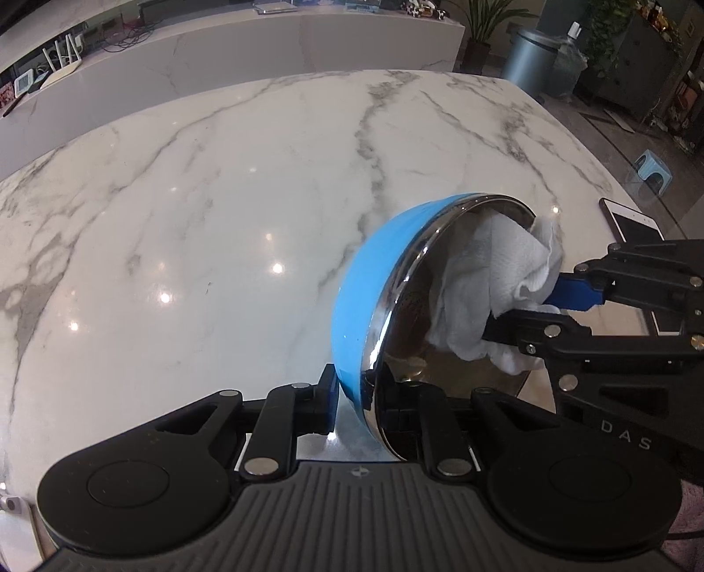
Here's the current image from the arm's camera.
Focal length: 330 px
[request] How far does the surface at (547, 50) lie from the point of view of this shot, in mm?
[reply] approximately 1109mm
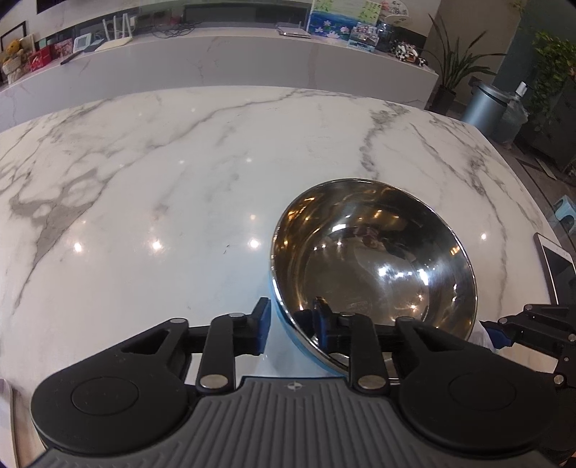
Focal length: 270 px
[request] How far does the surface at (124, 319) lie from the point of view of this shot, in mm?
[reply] approximately 163mm
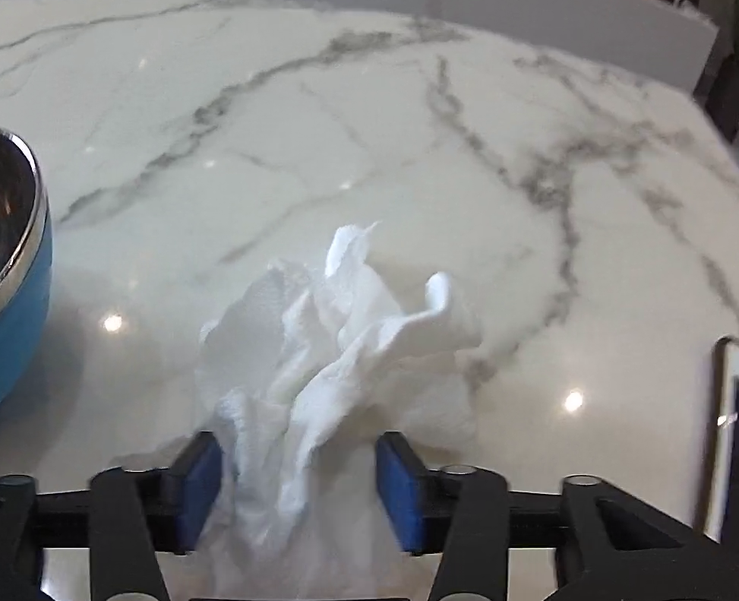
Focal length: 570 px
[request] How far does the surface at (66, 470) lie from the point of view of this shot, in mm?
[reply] approximately 167mm
